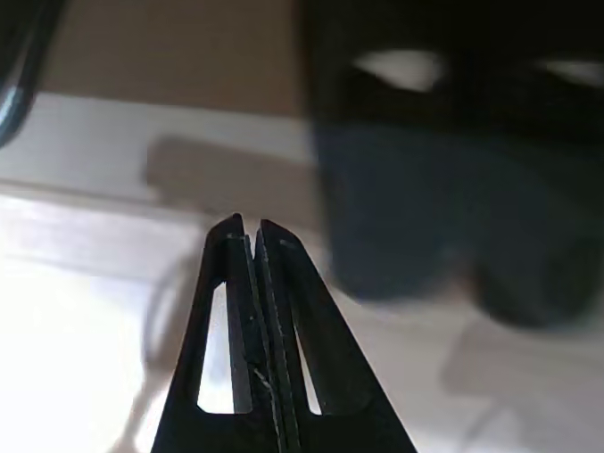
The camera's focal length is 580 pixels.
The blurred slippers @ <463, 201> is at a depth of 36 centimeters.
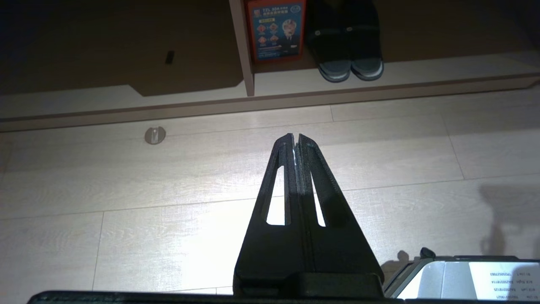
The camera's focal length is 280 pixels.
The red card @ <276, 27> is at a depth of 65 centimeters.
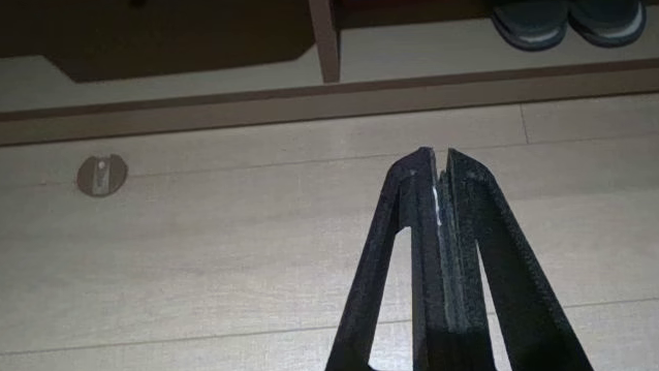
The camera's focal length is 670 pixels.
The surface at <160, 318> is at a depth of 72 centimeters.
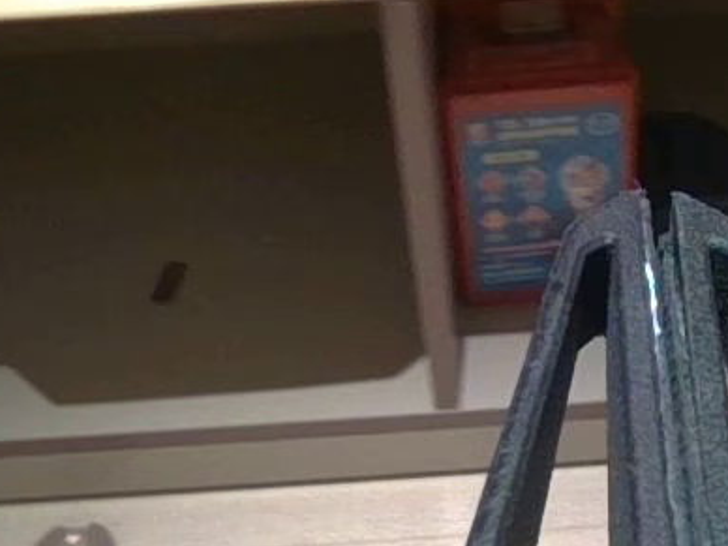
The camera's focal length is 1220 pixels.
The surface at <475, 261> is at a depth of 92 centimeters.
